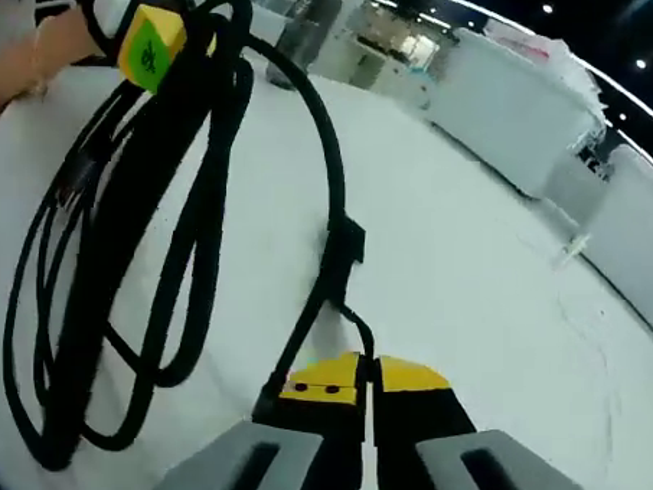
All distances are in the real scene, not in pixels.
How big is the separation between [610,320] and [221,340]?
49.4cm

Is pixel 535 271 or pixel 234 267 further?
pixel 535 271

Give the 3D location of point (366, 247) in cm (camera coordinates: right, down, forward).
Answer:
(3.0, 0.2, 22.7)

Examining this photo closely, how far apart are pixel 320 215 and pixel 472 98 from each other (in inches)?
24.65

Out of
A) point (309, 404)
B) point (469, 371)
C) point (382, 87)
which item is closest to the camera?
point (309, 404)

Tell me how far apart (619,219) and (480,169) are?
331mm

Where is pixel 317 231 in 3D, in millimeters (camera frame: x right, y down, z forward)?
(-6, -10, 220)

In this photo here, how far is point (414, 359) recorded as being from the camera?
0.16 meters

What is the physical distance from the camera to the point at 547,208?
634 millimetres

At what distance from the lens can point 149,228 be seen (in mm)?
159

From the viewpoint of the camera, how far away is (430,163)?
45.4cm

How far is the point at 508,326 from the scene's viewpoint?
21.3 cm

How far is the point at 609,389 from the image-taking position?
0.18m

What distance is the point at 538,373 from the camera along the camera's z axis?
0.586ft

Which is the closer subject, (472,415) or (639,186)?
(472,415)

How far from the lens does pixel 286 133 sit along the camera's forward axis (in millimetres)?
321

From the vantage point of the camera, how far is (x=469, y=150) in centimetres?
68.7

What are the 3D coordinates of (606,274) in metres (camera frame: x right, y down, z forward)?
(0.562, 0.085, 0.428)

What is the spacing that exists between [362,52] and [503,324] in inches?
153.63

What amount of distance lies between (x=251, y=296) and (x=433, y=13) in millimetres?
5602

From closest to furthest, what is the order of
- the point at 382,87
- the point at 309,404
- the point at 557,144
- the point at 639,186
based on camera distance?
1. the point at 309,404
2. the point at 639,186
3. the point at 557,144
4. the point at 382,87

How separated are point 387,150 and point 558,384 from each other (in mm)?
362

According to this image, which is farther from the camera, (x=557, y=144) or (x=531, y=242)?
(x=557, y=144)
